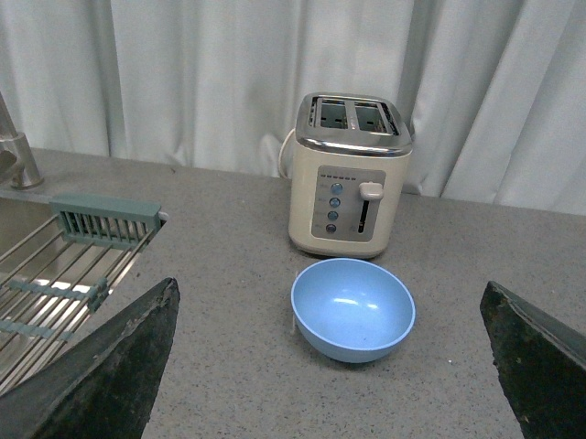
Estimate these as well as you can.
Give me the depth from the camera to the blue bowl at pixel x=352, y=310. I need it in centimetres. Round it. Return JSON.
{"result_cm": 46}
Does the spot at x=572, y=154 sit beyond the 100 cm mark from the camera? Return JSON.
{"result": false}
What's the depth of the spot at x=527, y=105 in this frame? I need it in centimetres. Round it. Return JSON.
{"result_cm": 60}
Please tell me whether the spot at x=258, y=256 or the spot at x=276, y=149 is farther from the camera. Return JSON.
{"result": "spot at x=276, y=149"}
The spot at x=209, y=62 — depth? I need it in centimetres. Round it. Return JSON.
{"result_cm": 66}
